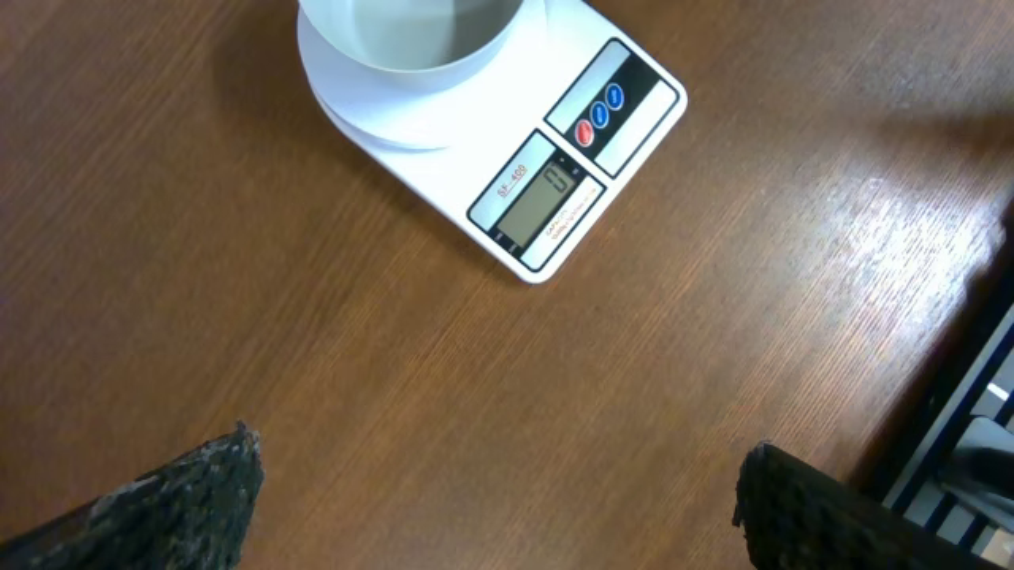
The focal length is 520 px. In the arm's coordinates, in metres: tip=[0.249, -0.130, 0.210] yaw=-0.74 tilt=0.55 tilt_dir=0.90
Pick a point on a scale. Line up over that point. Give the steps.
Scale: at (518, 148)
Going straight down, the gripper lands at: (521, 375)
Error right in the image ≈ -0.002 m
Error up in the image ≈ 0.135 m
Image right, in the arm's axes = (cos(yaw), sin(yaw)) = (cos(-0.74), sin(-0.74)) = (0.738, -0.674)
Image up, in the arm's axes = (-sin(yaw), cos(yaw)) = (0.674, 0.738)
Move = error right · image right + error up · image up = -0.002 · (0.738, -0.674) + 0.135 · (0.674, 0.738) = (0.090, 0.101) m
New position = tip + move = (0.249, -0.130) + (0.090, 0.101) = (0.339, -0.029) m
Length of the move = √(0.090² + 0.101²) = 0.135 m
Lined up before the move (within 0.02 m)? 0.135 ≥ 0.02, so no
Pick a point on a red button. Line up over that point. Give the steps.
Red button: at (587, 133)
Going straight down, the gripper lands at: (521, 375)
Error right in the image ≈ 0.038 m
Error up in the image ≈ 0.146 m
Image right, in the arm's axes = (cos(yaw), sin(yaw)) = (cos(-0.74), sin(-0.74)) = (0.738, -0.674)
Image up, in the arm's axes = (-sin(yaw), cos(yaw)) = (0.674, 0.738)
Move = error right · image right + error up · image up = 0.038 · (0.738, -0.674) + 0.146 · (0.674, 0.738) = (0.126, 0.082) m
New position = tip + move = (0.249, -0.130) + (0.126, 0.082) = (0.375, -0.048) m
Length of the move = √(0.126² + 0.082²) = 0.150 m
Lined up before the move (within 0.02 m)? 0.150 ≥ 0.02, so no
